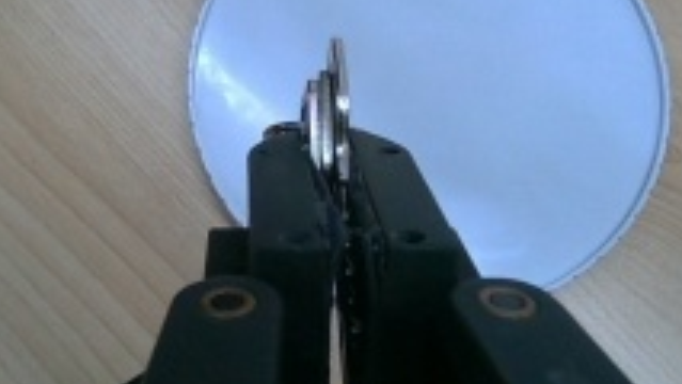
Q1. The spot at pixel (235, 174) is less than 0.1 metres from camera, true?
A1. no

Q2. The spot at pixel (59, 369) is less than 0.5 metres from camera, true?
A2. yes

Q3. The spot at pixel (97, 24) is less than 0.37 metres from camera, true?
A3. yes

